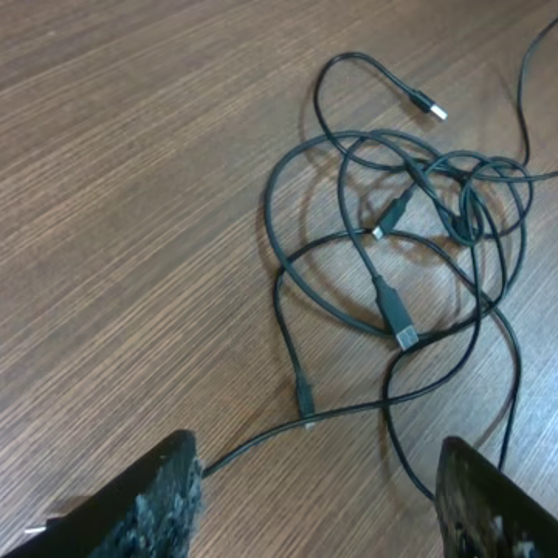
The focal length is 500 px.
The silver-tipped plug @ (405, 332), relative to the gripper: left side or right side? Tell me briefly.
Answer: That's right.
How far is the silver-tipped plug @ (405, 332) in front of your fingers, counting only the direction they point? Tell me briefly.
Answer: 7.6 inches forward.
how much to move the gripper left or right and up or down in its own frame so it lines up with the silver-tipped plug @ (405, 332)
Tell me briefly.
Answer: Move the gripper 2.0 inches right and 3.6 inches down.
